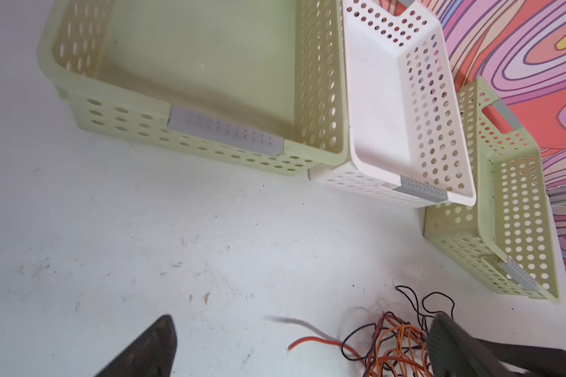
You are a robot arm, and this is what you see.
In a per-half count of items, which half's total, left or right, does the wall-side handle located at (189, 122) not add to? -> right
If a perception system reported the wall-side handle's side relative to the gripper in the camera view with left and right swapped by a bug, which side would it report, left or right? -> right
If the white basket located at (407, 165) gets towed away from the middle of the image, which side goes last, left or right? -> left
